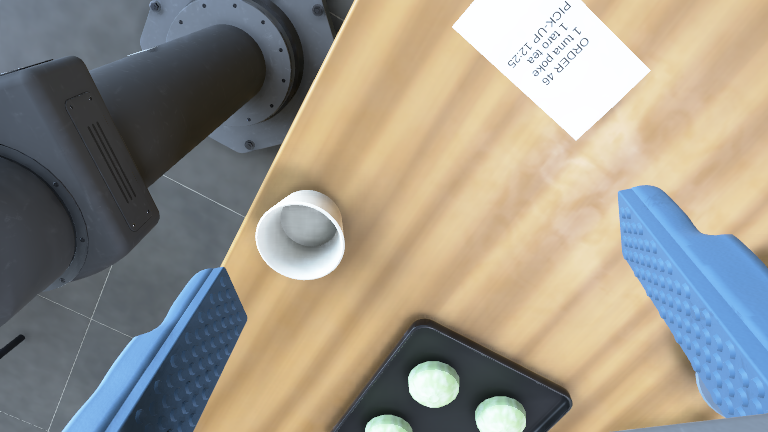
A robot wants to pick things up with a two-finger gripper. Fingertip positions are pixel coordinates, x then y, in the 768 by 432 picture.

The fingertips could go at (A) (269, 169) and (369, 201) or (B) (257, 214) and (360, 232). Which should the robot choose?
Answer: B

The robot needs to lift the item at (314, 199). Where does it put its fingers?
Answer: [[259, 199], [357, 240]]

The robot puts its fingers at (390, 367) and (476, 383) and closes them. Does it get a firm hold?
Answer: Yes

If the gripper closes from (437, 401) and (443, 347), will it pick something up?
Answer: Yes

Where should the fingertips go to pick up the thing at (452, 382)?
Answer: [[397, 374], [468, 375]]

